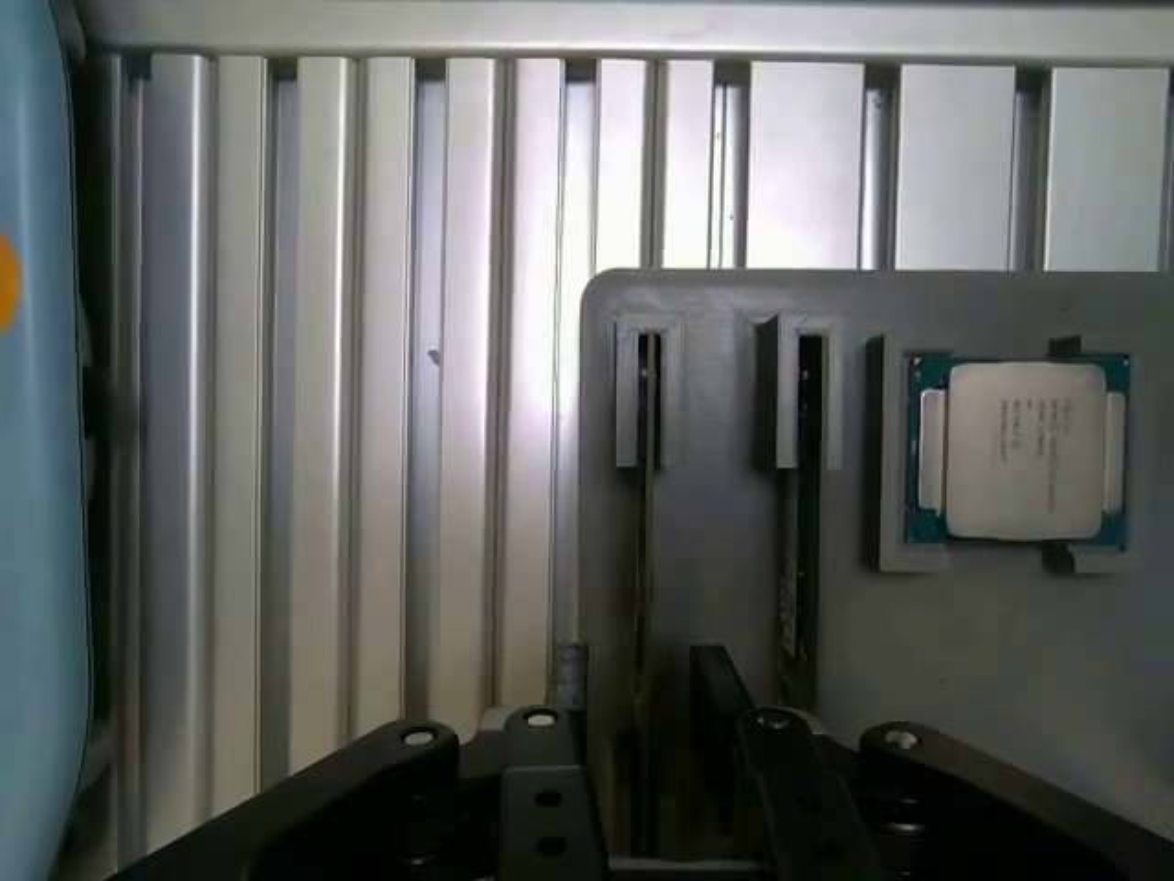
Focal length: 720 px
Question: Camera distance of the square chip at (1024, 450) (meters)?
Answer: About 0.171 m.

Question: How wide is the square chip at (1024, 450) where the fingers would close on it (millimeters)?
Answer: About 51 mm.

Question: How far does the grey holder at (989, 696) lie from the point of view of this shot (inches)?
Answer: About 7.3 in.

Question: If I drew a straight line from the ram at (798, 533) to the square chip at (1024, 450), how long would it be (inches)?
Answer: About 2.2 in.

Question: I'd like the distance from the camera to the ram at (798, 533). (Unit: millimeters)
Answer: About 178 mm.

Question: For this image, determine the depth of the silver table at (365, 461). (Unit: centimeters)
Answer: About 19.9 cm.

